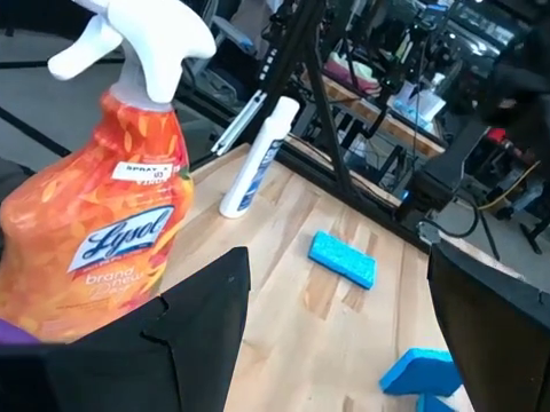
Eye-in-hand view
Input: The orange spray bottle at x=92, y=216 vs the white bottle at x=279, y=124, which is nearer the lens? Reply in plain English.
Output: For the orange spray bottle at x=92, y=216 versus the white bottle at x=279, y=124, closer to the camera is the orange spray bottle.
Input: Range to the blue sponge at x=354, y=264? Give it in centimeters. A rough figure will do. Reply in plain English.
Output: The depth of the blue sponge at x=354, y=264 is 55 centimeters.
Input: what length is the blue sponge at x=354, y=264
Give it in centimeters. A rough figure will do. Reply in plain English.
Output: The longest measurement of the blue sponge at x=354, y=264 is around 10 centimeters.
